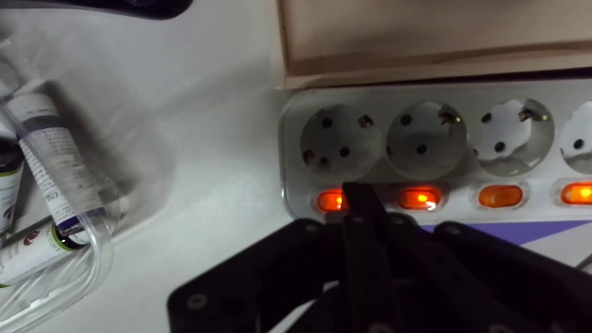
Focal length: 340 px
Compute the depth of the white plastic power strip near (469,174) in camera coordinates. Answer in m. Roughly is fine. 0.17 meters
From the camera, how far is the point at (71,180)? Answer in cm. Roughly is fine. 18 centimeters
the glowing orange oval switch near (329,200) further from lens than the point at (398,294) yes
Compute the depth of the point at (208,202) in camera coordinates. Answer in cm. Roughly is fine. 22 centimeters
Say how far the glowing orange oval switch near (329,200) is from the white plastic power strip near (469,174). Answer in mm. 71 millimeters
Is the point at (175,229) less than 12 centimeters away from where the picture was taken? no
